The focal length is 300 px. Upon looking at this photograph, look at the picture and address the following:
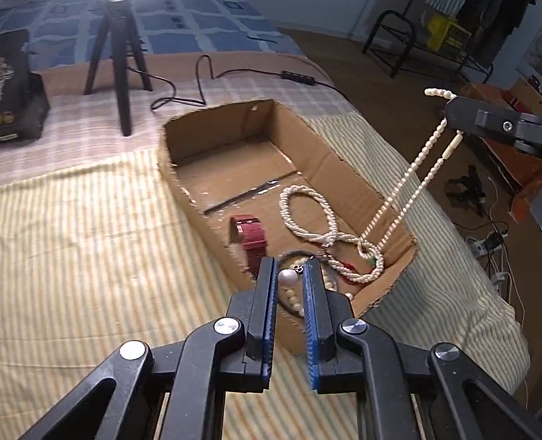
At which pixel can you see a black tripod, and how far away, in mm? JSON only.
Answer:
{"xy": [117, 56], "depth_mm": 302}

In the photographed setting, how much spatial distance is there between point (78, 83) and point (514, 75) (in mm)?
3484

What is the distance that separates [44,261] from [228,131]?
264 millimetres

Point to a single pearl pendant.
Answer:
[286,278]

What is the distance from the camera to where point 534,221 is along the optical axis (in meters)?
1.239

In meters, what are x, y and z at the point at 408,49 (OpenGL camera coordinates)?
(0.820, 1.008, -1.469)

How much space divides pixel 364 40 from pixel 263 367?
2439mm

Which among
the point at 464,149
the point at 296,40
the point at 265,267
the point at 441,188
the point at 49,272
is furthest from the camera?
the point at 296,40

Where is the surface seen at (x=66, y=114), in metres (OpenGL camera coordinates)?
(-0.297, 0.141, -0.345)

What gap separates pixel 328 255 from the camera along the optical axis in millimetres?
314

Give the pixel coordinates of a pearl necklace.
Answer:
(309, 214)

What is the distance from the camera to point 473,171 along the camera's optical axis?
38.76 inches

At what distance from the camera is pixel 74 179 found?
0.290 m

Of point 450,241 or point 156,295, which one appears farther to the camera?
point 450,241

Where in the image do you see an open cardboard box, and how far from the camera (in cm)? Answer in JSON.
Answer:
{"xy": [208, 194], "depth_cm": 32.7}

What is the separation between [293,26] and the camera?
1679mm

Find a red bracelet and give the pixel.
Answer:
(250,232)

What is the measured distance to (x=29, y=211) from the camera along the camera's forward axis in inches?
9.89

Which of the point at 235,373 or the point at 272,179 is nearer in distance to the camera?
the point at 235,373

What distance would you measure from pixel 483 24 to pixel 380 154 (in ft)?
6.898

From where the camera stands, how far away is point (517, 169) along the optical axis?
1.175m

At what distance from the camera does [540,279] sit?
979 millimetres
